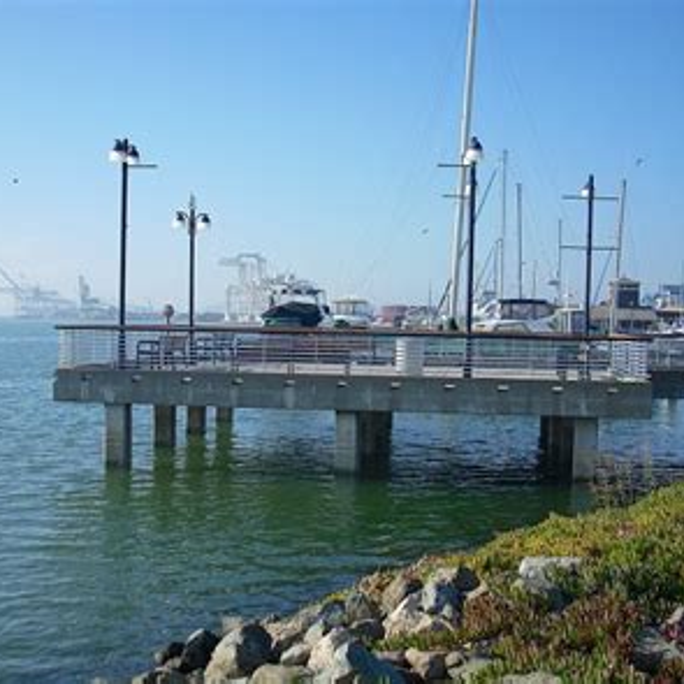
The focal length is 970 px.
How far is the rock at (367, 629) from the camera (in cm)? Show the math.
Edges: (349, 629), (384, 629)
Physical size ~ 36.6 cm
Apparent size = 384 - 349 = 35 px
Distance = focal length * physical size / apparent size = 970 * 36.6 / 35 = 1014.3 cm
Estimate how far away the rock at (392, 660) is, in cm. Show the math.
Edges: (376, 652), (408, 669)
Physical size ~ 32.5 cm
Apparent size = sqrt((408 - 376)**2 + (669 - 652)**2) = 36 px
Distance = focal length * physical size / apparent size = 970 * 32.5 / 36 = 875.7 cm
